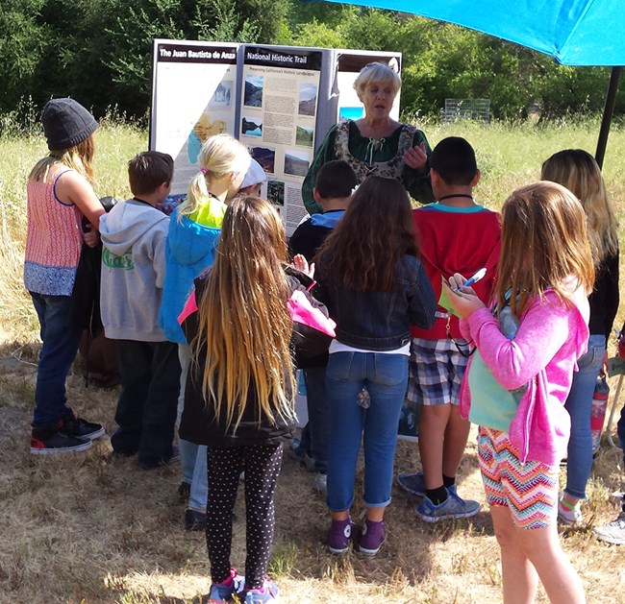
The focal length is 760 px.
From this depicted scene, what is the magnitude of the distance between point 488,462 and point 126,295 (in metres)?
2.20

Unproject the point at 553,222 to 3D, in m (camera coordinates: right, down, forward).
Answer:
(0.77, -0.26, 2.45)

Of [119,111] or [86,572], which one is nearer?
[86,572]

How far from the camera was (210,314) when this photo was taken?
9.00 ft

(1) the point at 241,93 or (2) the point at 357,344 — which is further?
(1) the point at 241,93

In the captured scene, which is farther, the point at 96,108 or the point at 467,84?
the point at 467,84

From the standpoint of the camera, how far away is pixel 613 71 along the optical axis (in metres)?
4.13

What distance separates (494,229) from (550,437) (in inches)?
47.6

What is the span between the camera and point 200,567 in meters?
3.40

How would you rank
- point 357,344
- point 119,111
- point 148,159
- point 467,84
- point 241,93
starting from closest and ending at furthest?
point 357,344 → point 148,159 → point 241,93 → point 119,111 → point 467,84

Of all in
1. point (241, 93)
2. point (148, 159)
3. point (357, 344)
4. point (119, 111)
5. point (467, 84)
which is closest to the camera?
point (357, 344)

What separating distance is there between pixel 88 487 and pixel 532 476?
2.49 meters

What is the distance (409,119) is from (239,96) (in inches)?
448

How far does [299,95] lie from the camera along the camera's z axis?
474cm

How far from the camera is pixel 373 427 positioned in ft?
11.0

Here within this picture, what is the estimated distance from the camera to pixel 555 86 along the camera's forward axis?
29.1 meters

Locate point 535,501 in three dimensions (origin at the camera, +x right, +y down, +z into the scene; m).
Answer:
(0.73, 0.66, 2.52)

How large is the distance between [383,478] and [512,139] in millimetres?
13864

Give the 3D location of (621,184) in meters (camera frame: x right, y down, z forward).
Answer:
(4.63, -1.76, 11.43)

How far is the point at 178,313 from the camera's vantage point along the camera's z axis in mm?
3568

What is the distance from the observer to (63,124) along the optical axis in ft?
13.1

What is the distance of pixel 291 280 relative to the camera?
2.86m

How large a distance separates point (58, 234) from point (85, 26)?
2454 centimetres
